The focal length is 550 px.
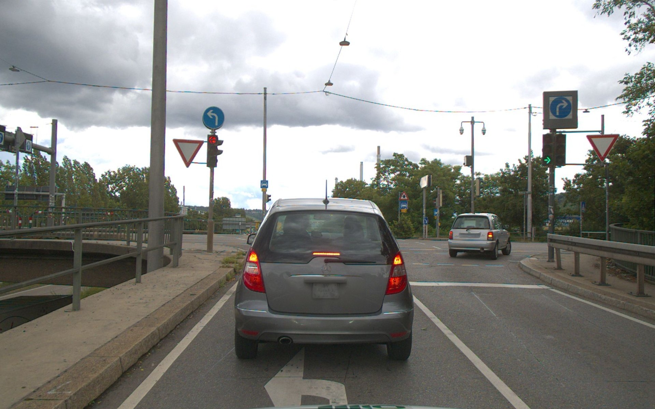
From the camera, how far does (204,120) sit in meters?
15.2

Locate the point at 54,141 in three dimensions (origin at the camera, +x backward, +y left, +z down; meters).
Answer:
(-40.76, 20.57, -4.21)

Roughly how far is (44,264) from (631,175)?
18080 mm

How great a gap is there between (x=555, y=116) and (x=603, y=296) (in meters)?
7.30

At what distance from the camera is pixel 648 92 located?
20527 millimetres

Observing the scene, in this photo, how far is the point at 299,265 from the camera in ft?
16.5

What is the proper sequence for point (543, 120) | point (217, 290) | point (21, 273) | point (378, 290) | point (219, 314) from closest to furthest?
point (378, 290) → point (219, 314) → point (217, 290) → point (543, 120) → point (21, 273)

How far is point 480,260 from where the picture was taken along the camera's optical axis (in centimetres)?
1702

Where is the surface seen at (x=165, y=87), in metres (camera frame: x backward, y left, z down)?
(-11.65, 3.53, -2.29)

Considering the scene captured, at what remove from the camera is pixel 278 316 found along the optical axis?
16.2 ft

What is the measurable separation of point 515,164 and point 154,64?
4468 cm

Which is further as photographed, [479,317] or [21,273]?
[21,273]

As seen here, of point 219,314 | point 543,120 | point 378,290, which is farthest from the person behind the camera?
point 543,120

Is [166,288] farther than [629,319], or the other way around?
[166,288]

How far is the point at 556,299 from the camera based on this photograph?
9524mm

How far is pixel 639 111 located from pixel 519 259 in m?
8.11

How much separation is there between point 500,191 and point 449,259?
1570 inches

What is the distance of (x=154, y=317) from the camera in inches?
250

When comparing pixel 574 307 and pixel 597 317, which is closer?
pixel 597 317

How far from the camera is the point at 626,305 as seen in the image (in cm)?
872

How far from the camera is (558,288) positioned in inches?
431

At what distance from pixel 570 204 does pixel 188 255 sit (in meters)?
44.5

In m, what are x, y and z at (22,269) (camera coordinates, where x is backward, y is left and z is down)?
(-17.83, 10.05, 2.10)
